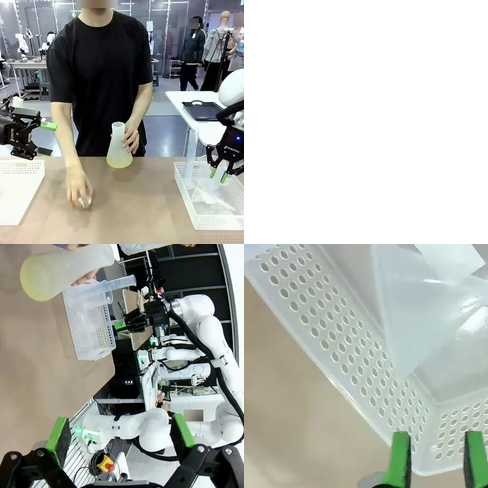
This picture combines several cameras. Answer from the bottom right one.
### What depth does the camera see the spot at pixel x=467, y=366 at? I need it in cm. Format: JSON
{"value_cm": 28.3}

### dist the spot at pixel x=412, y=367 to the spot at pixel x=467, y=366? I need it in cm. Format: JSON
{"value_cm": 5.3}

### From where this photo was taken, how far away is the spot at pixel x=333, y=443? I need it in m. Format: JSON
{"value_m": 0.420}

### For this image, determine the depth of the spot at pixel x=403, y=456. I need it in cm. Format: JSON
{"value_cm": 12.9}

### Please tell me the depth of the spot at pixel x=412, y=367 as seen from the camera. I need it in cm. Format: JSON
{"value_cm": 30.5}

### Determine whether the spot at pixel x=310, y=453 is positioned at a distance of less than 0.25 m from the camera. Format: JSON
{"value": false}

